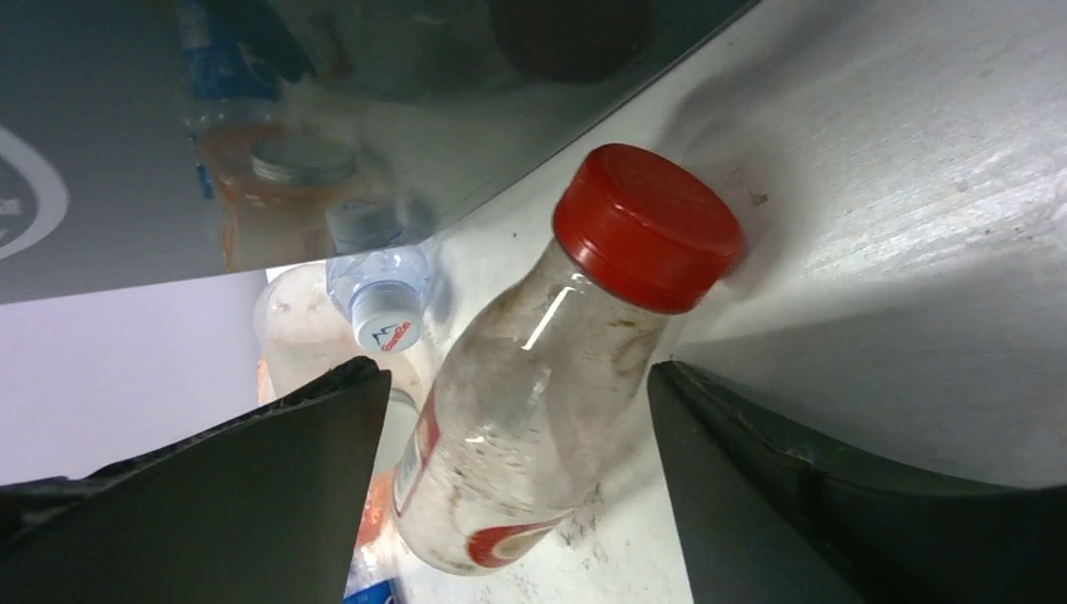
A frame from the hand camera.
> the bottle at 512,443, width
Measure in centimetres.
4.1 cm
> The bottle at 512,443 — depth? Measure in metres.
0.126 m
